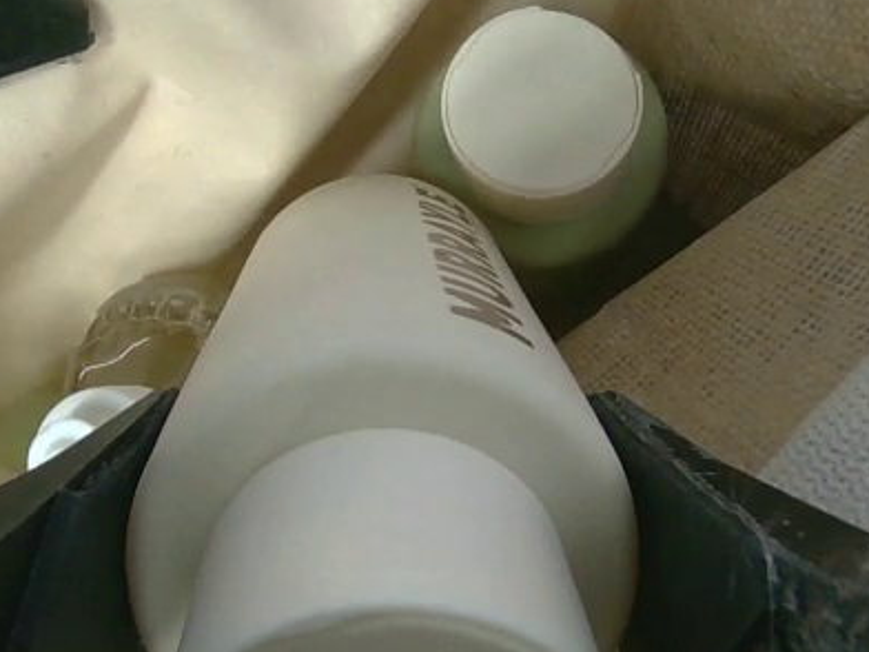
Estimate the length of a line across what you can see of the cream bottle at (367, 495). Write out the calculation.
Actual size ~ 6.0 cm
Opposite edges: (138, 495), (628, 495)
Apparent size = 628 - 138 = 490 px
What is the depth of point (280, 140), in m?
0.213
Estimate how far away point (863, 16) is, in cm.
16.9
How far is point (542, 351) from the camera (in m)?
0.121
